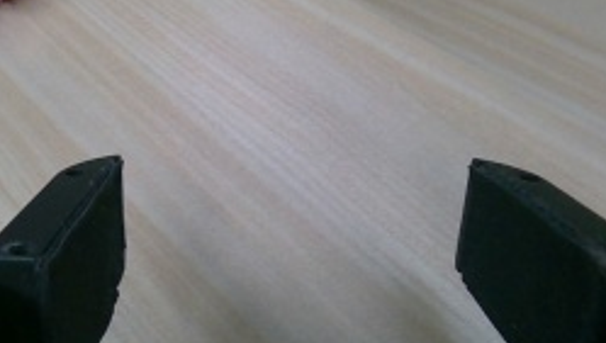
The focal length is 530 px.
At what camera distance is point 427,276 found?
12.9 cm

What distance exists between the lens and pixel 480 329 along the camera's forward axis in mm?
123

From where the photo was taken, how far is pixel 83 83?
6.09 inches

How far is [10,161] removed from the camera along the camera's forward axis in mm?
143

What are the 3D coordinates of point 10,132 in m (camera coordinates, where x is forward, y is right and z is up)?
(0.147, -0.087, 0.011)

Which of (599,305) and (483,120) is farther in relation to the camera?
(483,120)

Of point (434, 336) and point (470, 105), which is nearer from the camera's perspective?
point (434, 336)

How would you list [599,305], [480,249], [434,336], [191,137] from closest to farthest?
[599,305]
[480,249]
[434,336]
[191,137]

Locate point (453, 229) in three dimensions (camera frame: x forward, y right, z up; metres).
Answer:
(0.134, 0.036, -0.014)

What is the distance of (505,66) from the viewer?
156mm

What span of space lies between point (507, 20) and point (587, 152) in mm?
46

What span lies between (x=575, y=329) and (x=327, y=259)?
0.064 meters

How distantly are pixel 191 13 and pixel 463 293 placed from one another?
0.376ft

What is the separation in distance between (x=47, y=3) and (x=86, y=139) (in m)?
0.060

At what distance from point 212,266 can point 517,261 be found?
7.1 centimetres

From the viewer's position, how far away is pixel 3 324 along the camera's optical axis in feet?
0.201

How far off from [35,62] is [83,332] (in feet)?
0.384

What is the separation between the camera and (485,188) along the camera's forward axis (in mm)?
92

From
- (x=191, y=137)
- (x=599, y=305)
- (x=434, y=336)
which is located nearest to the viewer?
(x=599, y=305)

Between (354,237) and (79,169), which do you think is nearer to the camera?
(79,169)

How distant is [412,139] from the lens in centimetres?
14.5

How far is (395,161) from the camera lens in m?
0.142

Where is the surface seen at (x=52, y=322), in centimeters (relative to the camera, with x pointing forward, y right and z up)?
(6.2, -3.1, -1.9)
